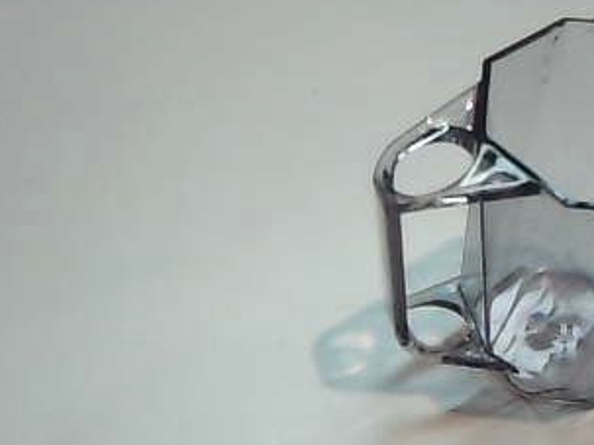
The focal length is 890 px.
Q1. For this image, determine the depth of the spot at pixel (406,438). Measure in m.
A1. around 0.288 m

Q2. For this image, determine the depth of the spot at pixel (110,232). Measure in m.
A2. around 0.357 m

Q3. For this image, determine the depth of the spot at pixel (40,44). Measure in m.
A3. around 0.439 m

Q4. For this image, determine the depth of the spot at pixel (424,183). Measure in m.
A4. around 0.368 m

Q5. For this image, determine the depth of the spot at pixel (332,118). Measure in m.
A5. around 0.397 m

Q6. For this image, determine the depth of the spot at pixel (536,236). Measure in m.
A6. around 0.237 m

